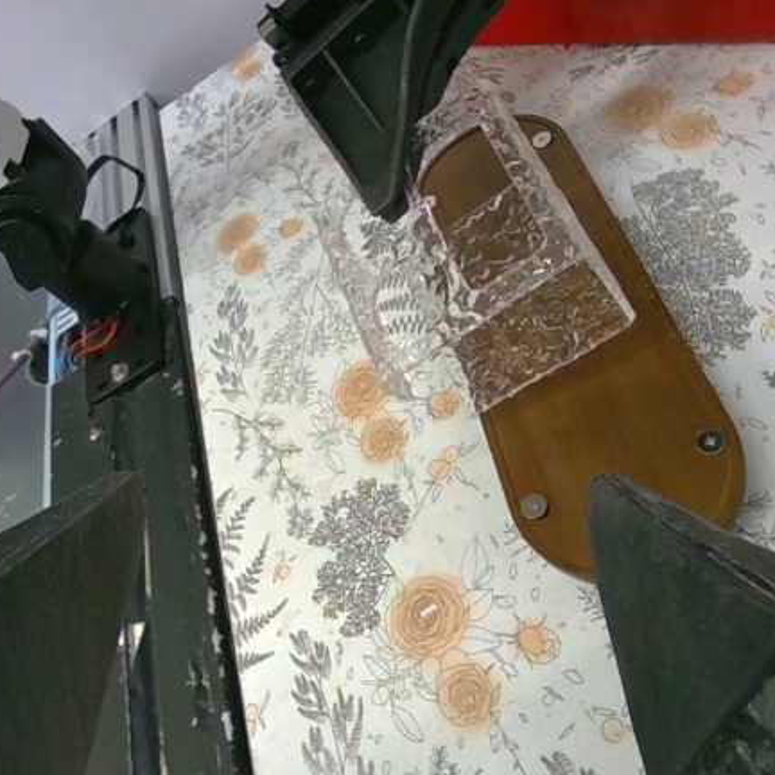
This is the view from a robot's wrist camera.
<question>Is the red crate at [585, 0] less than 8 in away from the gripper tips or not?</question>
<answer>no</answer>
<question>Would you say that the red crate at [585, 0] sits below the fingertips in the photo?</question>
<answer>no</answer>
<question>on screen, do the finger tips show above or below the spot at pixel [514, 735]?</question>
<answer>above</answer>
